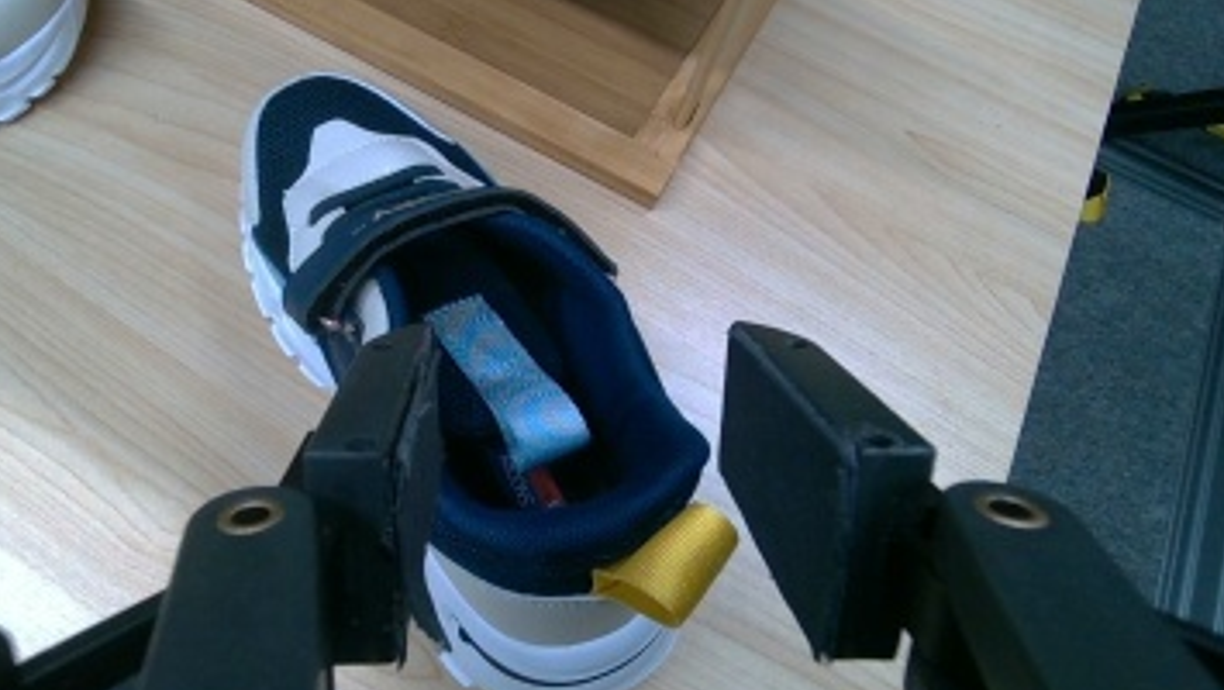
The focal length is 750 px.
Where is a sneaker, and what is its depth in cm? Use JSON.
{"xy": [391, 243], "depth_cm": 17.6}
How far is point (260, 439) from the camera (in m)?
0.250
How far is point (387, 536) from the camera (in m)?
0.076
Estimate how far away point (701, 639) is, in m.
0.236
